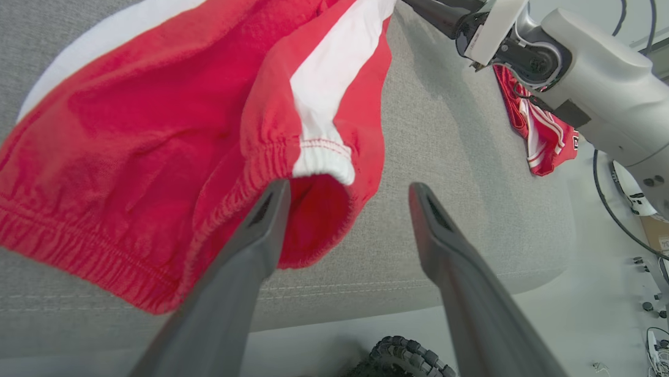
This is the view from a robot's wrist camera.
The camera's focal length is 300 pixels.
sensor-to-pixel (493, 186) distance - 34.5 centimeters
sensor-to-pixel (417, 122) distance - 27.5 centimeters
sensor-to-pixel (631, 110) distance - 21.3 centimeters
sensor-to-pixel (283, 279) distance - 18.8 centimeters
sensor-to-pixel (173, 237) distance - 14.6 centimeters
